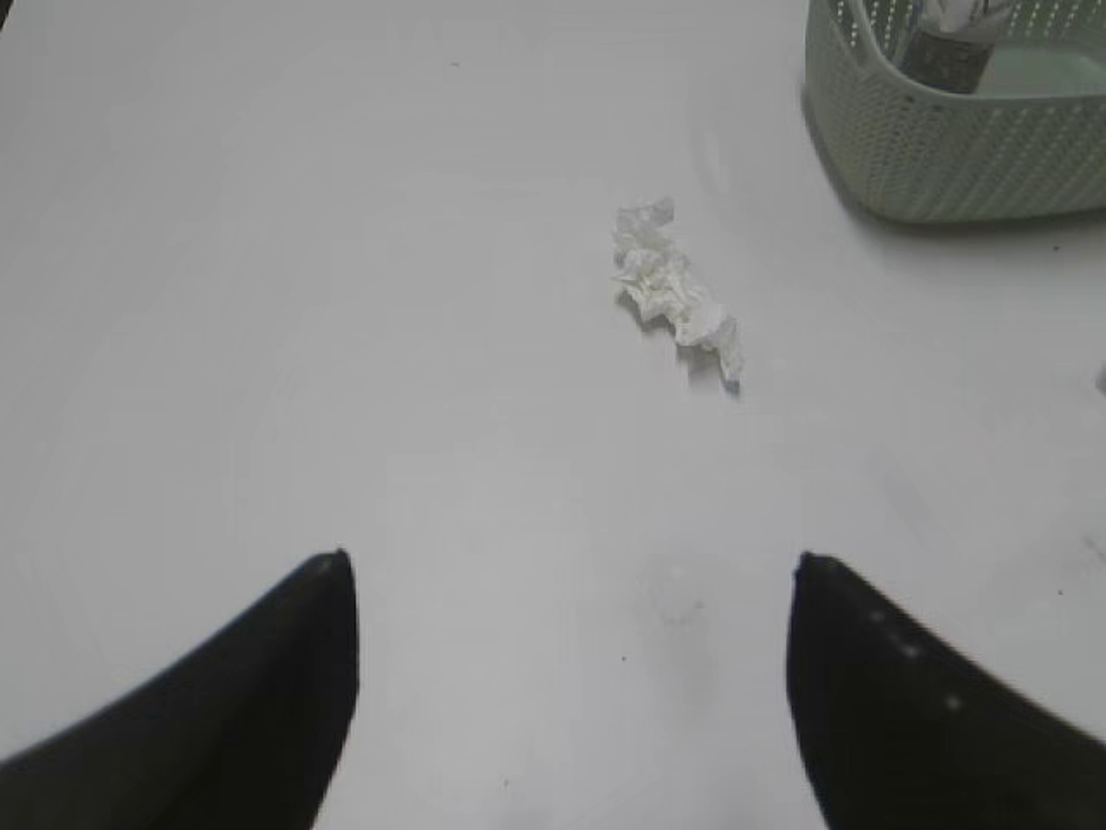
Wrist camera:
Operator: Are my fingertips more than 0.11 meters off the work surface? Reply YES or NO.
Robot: YES
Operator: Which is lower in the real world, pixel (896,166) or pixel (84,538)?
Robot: Pixel (84,538)
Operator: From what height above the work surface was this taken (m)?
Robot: Approx. 0.331 meters
